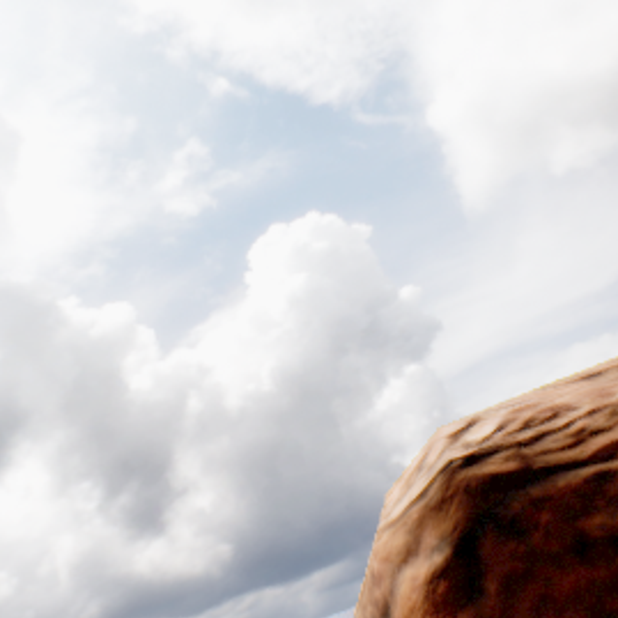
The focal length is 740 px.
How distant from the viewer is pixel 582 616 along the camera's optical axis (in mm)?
4382

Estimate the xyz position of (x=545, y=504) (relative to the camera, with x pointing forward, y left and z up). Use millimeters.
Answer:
(4846, -1516, -1247)

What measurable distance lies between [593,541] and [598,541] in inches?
1.0

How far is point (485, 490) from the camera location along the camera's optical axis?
505 cm

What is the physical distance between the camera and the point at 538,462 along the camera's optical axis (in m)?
5.19

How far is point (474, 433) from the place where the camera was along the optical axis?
20.8 ft

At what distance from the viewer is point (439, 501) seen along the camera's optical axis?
523 centimetres

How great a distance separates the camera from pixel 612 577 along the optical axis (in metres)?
4.41

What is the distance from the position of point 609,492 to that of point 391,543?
1.56 metres

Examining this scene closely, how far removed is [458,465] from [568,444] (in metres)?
0.80

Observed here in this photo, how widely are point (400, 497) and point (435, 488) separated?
79 cm

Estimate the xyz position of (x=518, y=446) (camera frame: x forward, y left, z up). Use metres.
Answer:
(5.50, -1.53, -1.00)

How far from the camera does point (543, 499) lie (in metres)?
4.88

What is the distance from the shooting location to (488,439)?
5957 millimetres

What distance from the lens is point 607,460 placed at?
505 cm

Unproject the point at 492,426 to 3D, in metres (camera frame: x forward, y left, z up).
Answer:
(6.39, -1.56, -0.99)
